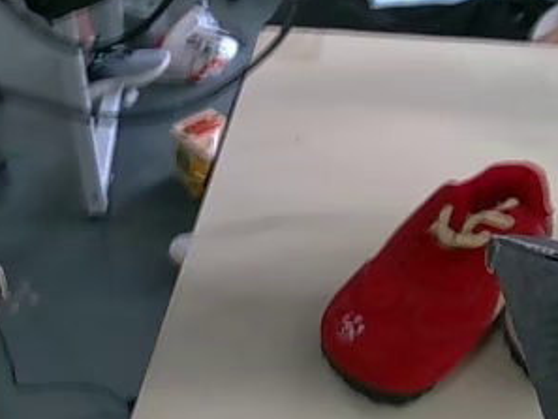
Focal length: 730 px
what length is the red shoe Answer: approx. 5.9 inches
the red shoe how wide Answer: approx. 2.6 inches
